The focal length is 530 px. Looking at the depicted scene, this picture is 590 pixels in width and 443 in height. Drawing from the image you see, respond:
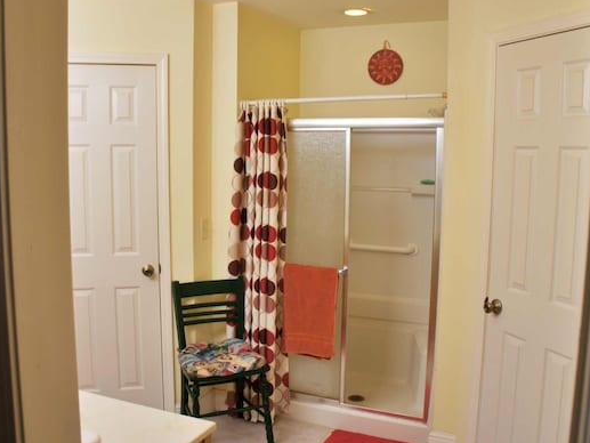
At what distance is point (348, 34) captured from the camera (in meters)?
3.73

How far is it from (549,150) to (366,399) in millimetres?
1987

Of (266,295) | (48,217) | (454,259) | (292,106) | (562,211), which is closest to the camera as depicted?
(48,217)

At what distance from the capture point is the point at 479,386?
2460mm

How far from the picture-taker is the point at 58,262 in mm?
779

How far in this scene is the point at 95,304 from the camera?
3.15 m

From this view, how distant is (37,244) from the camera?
74cm

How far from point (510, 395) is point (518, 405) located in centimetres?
5

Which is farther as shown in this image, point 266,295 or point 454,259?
point 266,295

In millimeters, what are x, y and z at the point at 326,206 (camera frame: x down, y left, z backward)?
(-93, -193, -3210)

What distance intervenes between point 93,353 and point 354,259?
1.87 meters

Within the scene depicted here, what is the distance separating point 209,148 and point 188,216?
454mm

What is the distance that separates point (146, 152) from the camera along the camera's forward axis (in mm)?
3116

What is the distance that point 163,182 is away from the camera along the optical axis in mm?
3131

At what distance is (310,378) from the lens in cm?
336

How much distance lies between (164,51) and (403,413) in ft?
8.23

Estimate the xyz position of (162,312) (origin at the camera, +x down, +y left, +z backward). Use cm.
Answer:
(55, 80, -320)

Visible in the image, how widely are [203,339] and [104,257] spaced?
78 centimetres

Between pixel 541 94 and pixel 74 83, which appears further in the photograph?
pixel 74 83

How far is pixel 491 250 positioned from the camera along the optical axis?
238 centimetres

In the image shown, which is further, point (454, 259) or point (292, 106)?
point (292, 106)

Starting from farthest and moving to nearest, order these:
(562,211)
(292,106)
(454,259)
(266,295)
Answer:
(292,106) → (266,295) → (454,259) → (562,211)

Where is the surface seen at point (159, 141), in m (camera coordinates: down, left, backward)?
(-0.47, 0.79, -3.11)
